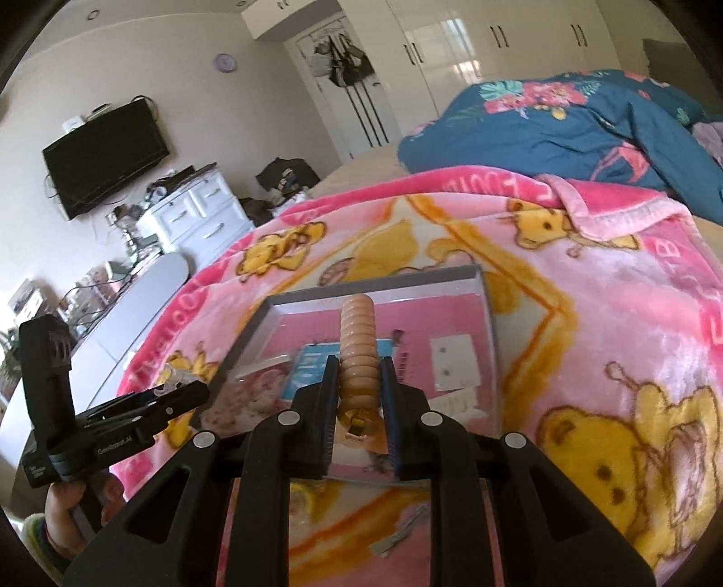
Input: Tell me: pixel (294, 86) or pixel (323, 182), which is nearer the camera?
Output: pixel (323, 182)
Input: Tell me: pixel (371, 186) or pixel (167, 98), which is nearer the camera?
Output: pixel (371, 186)
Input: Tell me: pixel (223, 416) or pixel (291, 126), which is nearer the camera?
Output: pixel (223, 416)
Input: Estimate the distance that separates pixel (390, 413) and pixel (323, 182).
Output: roughly 1.243 m
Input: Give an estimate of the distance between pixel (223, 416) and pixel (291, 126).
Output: roughly 2.961 m
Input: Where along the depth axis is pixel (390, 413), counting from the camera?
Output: roughly 0.082 m
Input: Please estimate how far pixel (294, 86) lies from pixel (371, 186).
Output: roughly 2.914 m
